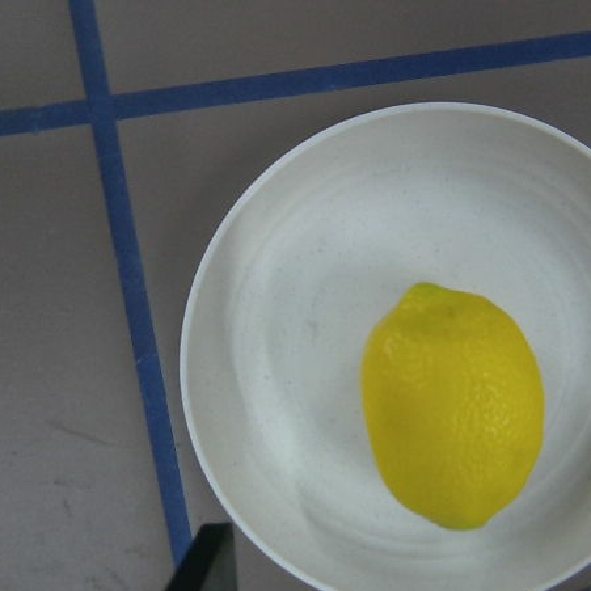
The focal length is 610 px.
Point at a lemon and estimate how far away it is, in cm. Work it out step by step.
Location: (451, 374)
Endpoints: (452, 290), (452, 528)
Apparent size = 528 - 290 = 238 px
Physical size ≈ 8.3 cm
Distance from the camera = focal length · physical size / apparent size = 610 · 8.3 / 238 = 21.3 cm
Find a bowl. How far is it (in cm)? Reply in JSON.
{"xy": [480, 199], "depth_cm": 24.9}
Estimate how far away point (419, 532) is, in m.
0.261
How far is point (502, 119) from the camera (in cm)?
22.8
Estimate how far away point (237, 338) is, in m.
0.247
